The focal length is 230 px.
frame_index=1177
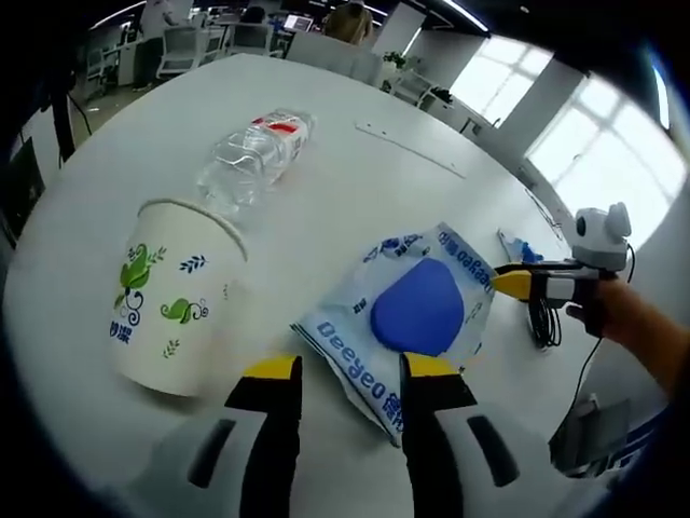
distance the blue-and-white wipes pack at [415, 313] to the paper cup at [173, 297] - 16.1 cm
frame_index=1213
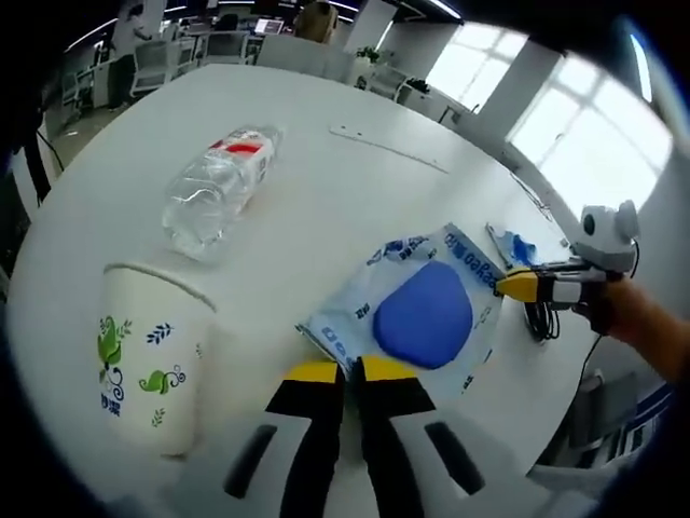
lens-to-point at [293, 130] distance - 31.2 cm
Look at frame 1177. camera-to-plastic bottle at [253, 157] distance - 14.6 cm
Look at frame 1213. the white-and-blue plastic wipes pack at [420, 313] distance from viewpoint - 15.0 cm
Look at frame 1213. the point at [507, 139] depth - 198.6 cm
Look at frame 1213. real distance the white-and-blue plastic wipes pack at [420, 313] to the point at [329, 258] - 8.8 cm
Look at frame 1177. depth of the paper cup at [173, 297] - 6.8 cm
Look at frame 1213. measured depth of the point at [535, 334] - 25.2 cm
